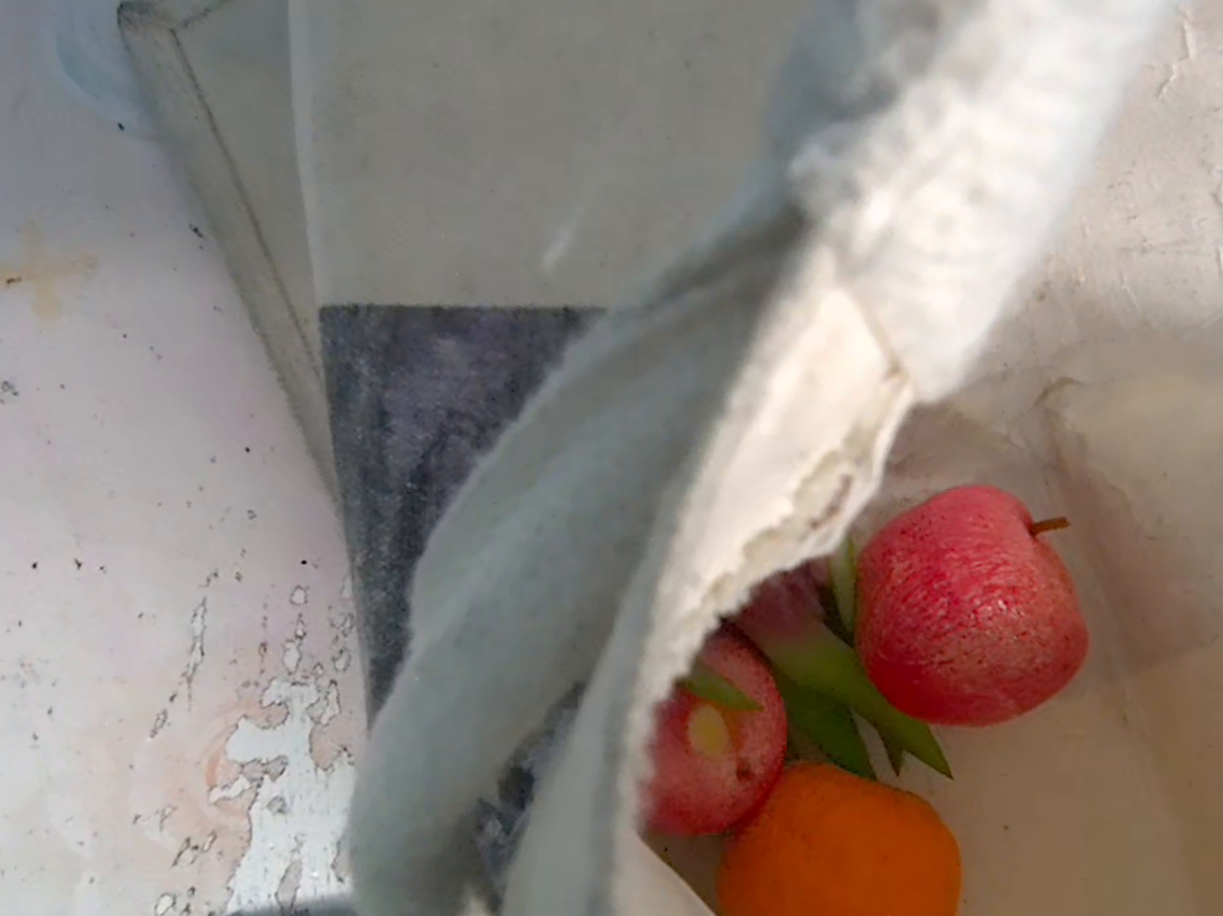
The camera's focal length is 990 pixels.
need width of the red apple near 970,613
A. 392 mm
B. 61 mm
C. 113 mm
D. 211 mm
B
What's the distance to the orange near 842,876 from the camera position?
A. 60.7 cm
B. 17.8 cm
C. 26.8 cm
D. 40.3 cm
C
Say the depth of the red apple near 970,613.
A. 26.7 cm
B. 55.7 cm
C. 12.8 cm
A
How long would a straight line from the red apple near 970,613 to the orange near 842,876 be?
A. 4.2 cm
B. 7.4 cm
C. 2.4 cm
B
